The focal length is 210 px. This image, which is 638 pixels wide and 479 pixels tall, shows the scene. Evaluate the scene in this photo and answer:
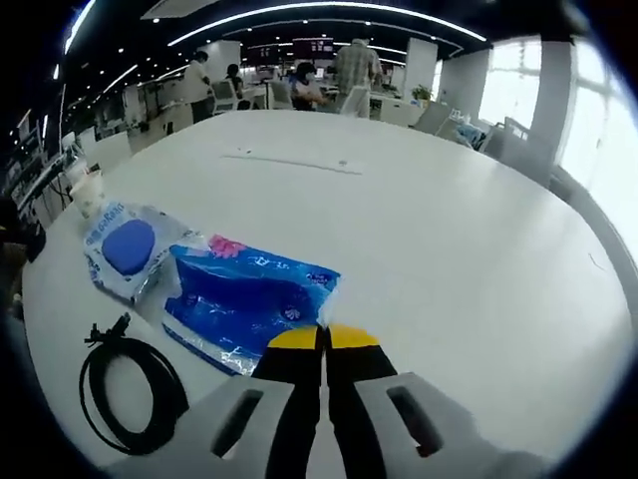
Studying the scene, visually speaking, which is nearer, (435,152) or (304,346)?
(304,346)

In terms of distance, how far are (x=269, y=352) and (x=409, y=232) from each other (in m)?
0.212

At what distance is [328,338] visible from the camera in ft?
0.299

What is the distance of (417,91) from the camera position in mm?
2459

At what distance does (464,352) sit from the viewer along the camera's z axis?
12.6cm

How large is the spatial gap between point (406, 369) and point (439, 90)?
617.4 cm

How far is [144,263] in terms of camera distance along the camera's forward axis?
15.9 centimetres

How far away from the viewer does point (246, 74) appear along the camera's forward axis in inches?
102.69

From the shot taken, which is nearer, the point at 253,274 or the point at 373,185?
the point at 253,274

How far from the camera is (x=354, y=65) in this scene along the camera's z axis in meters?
1.860

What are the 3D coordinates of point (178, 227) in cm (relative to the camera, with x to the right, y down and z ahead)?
(-16.1, -1.0, 19.6)

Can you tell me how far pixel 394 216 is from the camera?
0.852 feet

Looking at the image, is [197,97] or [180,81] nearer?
[197,97]

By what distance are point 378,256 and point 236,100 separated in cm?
295.8

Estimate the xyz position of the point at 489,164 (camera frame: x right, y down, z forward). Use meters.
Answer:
(0.628, -0.269, 0.575)

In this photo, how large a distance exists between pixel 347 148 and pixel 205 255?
1.288ft

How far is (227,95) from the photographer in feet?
7.183

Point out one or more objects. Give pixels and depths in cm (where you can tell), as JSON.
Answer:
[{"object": "tabletop", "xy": [449, 249], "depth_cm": 21.9}, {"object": "pouch", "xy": [125, 249]}, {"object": "blue packet", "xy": [248, 310], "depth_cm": 13.8}]
